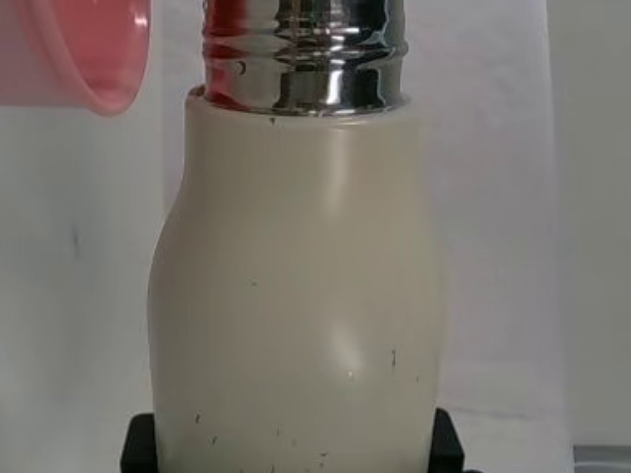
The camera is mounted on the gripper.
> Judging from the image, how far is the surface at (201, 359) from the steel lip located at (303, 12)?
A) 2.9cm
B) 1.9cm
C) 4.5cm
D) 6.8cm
D
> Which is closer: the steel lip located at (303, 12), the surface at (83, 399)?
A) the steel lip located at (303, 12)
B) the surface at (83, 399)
A
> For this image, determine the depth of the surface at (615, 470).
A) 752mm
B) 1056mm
A
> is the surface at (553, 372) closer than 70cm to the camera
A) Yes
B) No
A
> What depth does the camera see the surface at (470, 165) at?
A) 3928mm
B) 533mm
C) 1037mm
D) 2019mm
B
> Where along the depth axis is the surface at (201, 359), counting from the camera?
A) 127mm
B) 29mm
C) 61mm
A
